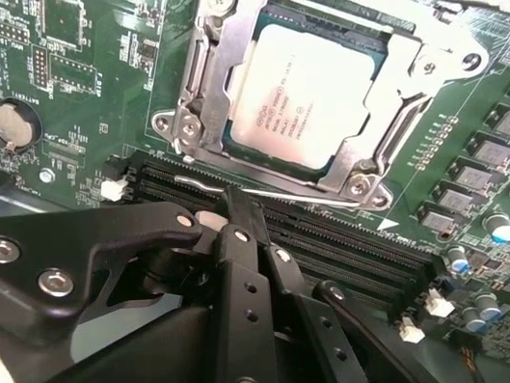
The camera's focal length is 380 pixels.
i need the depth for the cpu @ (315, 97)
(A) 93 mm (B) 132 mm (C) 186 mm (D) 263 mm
(B) 132 mm
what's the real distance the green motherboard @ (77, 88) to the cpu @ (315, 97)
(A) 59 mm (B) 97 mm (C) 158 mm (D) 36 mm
(B) 97 mm
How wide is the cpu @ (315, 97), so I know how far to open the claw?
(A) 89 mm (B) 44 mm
(B) 44 mm
